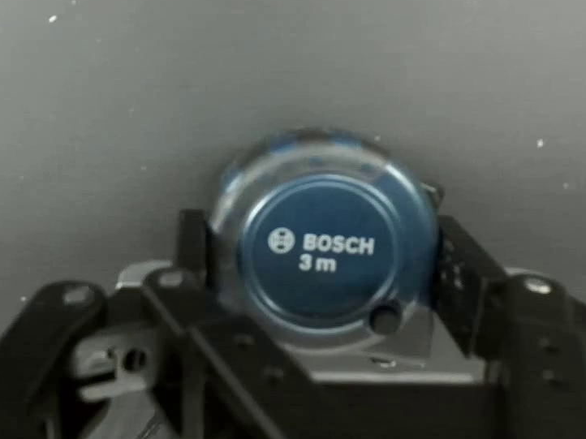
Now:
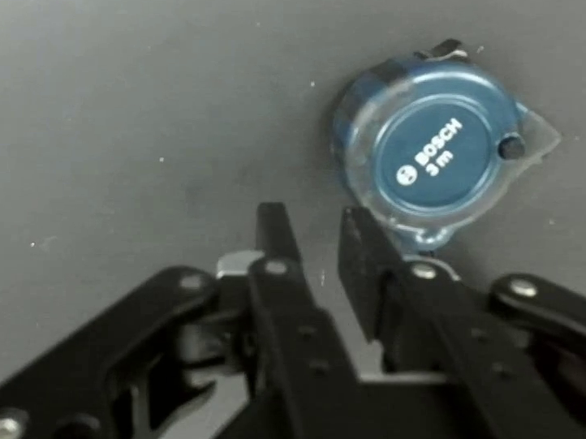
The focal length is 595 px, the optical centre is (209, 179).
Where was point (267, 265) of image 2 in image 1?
on the gripper
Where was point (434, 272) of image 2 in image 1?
on the gripper
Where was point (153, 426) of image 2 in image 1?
on the gripper
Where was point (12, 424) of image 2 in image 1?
on the gripper
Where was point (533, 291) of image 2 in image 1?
on the gripper
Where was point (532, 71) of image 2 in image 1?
hidden
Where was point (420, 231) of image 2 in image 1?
hidden
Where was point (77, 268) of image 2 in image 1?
out of view
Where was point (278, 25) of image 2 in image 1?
[166, 171]
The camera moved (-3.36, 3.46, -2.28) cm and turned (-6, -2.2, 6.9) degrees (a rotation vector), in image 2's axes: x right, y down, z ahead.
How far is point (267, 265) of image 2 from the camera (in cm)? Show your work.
In image 1: it moves with the camera, so can't triangulate
Depth ≈ 12.8 cm
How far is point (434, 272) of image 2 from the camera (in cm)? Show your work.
In image 1: it moves with the camera, so can't triangulate
Depth ≈ 12.8 cm
